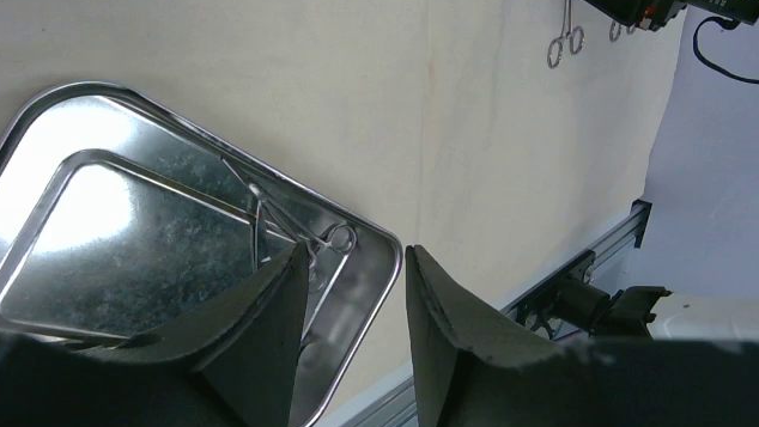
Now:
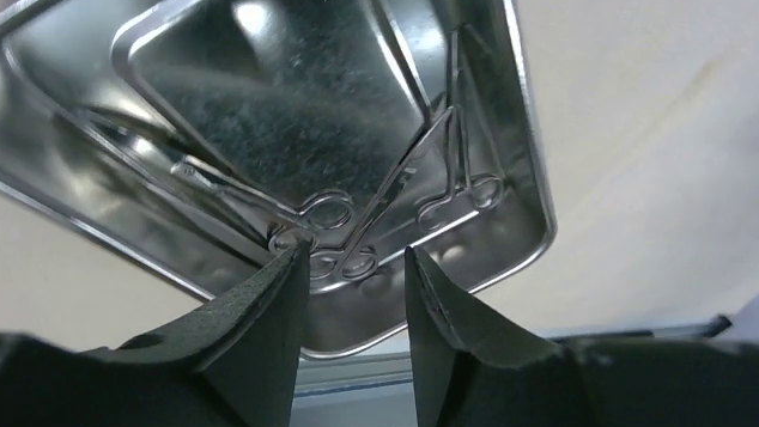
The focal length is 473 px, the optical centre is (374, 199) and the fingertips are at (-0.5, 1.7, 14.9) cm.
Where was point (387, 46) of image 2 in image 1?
[182, 195]
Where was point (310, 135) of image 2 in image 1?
[170, 282]
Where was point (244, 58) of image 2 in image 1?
[83, 263]
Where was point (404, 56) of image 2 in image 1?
[200, 193]
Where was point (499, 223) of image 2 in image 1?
[366, 254]
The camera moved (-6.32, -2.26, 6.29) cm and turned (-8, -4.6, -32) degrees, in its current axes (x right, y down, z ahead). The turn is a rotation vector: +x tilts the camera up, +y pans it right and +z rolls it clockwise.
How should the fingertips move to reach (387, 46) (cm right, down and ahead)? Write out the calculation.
Same point in image 1: (182, 195)
Lens distortion: small
Without the rotation = (182, 195) rotated by (8, 4.6, 32) degrees = (268, 41)
Disparity in x = 268 − 387 = -119 px
Pixels from centre = 268 − 374 = -106 px
Depth = (focal length × move right − pixels from centre × move ahead) / disparity = (473 × (-6.32) − (-106) × 6.29) / (-119) = (-2989.36 − (-666.74)) / (-119) = -2322.62 / (-119) = 19.5 cm
Right of the camera = (x − centre x) × depth / focal length = (387 − 374) × 19.5 / 473 = 0.5 cm
Down from the camera = (y − centre y) × depth / focal length = (46 − 199) × 19.5 / 473 = -6.3 cm
From the fingertips = (right, down, depth) − fingertips = (0.5, -6.3, 19.5) − (-0.5, 1.7, 14.9) = (1.0, -8.0, 4.6) cm
Between the fingers? no
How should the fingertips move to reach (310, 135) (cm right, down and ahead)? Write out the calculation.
Same point in image 1: (170, 282)
Lens distortion: small
Without the rotation = (170, 282) rotated by (8, 4.6, 32) degrees = (217, 111)
Disparity in x = 217 − 310 = -93 px
Pixels from centre = 217 − 374 = -157 px
Depth = (focal length × move right − pixels from centre × move ahead) / disparity = (473 × (-6.32) − (-157) × 6.29) / (-93) = (-2989.36 − (-987.53)) / (-93) = -2001.83 / (-93) = 21.5 cm
Right of the camera = (x − centre x) × depth / focal length = (310 − 374) × 21.5 / 473 = -2.9 cm
Down from the camera = (y − centre y) × depth / focal length = (135 − 199) × 21.5 / 473 = -2.9 cm
From the fingertips = (right, down, depth) − fingertips = (-2.9, -2.9, 21.5) − (-0.5, 1.7, 14.9) = (-2.4, -4.6, 6.6) cm
Between the fingers? no
